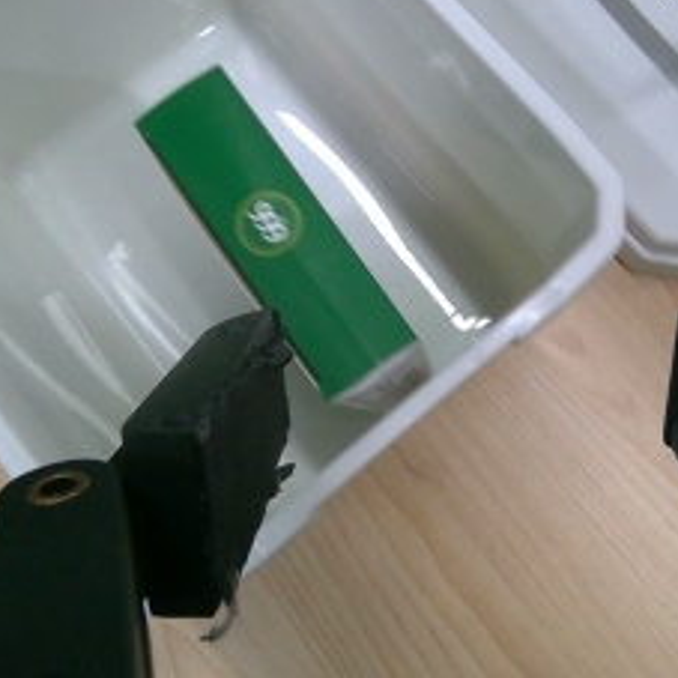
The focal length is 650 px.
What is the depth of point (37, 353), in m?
0.281
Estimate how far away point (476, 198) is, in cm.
27.3
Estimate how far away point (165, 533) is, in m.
0.070
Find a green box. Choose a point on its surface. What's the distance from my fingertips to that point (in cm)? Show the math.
Where the fingertips would meet: at (477, 356), depth ≈ 11.2 cm
Green box: at (303, 267), depth ≈ 15.8 cm
Ahead = object depth - fingertip depth = 15.8 - 11.2 = 4.6 cm
Right of the fingertips ≈ -3.9 cm
Down from the fingertips ≈ -1.9 cm
Total distance = sqrt(ahead^2 + right^2 + down^2) = sqrt(4.6^2 + (-3.9)^2 + (-1.9)^2) = 6.3 cm
